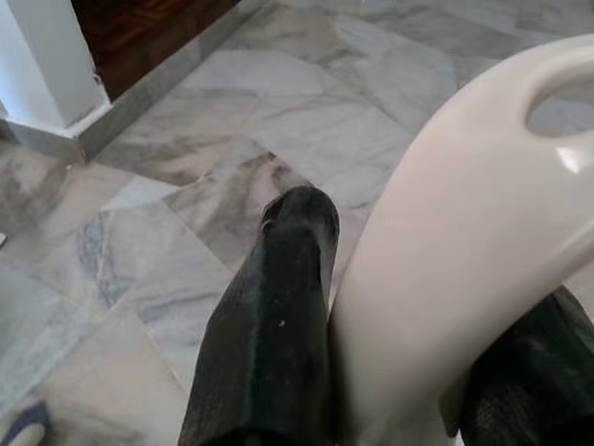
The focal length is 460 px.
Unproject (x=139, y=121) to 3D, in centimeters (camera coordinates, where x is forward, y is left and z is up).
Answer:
(137.0, 45.8, 29.7)

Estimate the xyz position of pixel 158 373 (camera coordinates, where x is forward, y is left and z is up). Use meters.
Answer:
(0.865, 0.253, -0.275)

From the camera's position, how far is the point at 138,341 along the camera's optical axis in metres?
0.906

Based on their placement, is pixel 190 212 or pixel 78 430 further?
pixel 190 212

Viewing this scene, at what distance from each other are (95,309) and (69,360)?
0.108 metres

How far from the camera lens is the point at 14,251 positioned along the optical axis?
105.7 centimetres

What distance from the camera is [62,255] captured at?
104.5 centimetres

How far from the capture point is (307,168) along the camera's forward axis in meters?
1.209

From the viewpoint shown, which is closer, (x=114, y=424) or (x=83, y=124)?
(x=114, y=424)

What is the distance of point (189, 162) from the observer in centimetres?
124.1

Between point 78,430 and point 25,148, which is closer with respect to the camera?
point 78,430

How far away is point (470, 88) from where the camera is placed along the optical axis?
0.260ft

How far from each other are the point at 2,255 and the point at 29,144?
38.0 cm

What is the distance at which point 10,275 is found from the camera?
1015 millimetres

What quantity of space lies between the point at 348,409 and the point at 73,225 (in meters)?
1.162

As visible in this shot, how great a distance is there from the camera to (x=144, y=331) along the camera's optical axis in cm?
91.9

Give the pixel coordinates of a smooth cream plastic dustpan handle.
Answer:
(494, 208)

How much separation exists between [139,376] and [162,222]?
0.370 m
